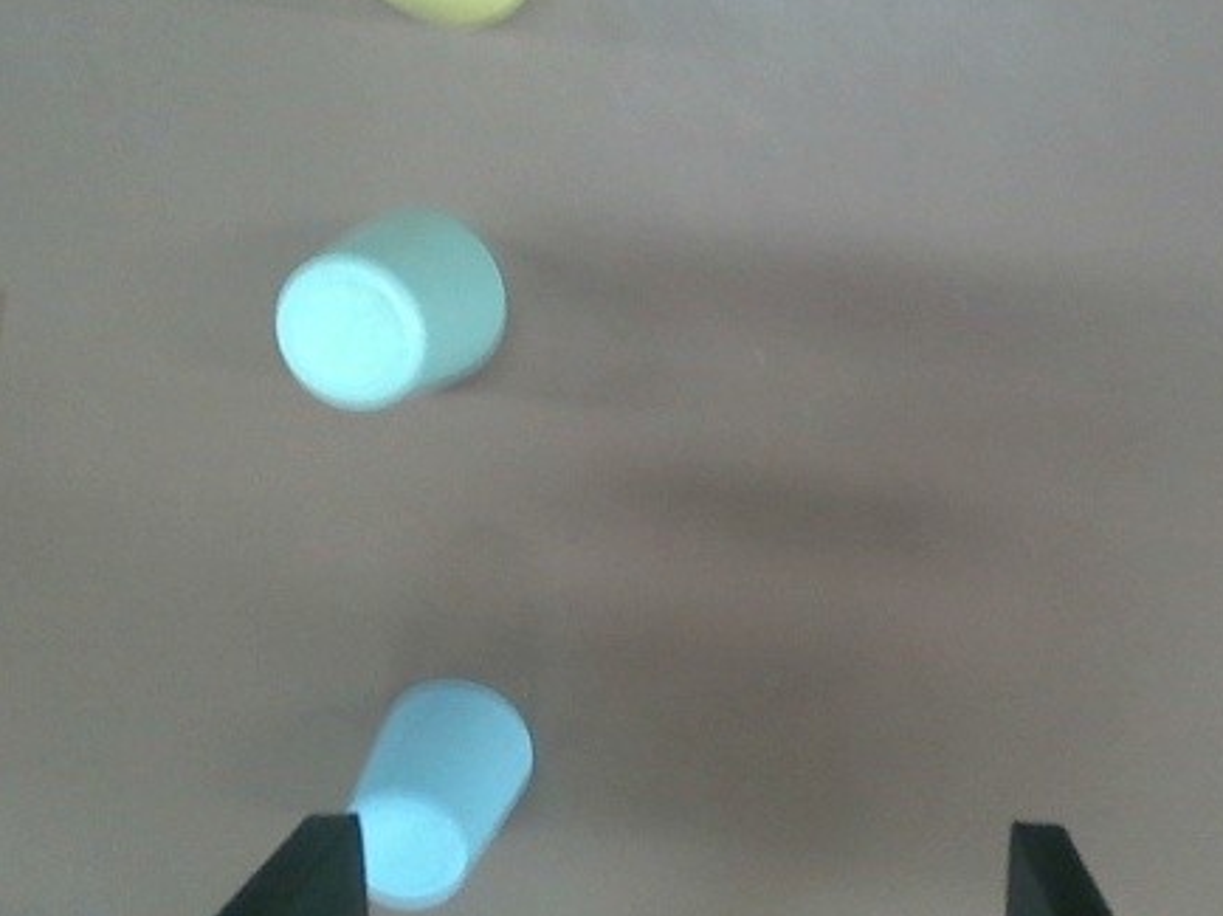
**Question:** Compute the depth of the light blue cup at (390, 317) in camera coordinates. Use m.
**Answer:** About 0.391 m.

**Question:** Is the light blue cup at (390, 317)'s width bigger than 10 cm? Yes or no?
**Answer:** no

